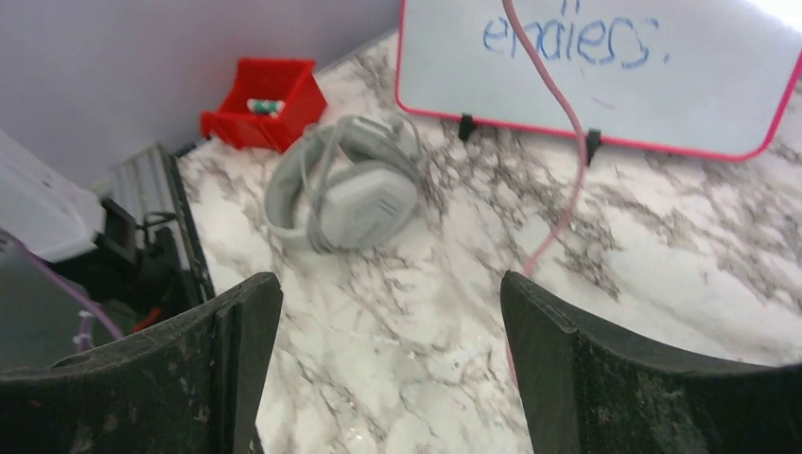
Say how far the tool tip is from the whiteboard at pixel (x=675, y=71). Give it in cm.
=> Roughly 42.3 cm
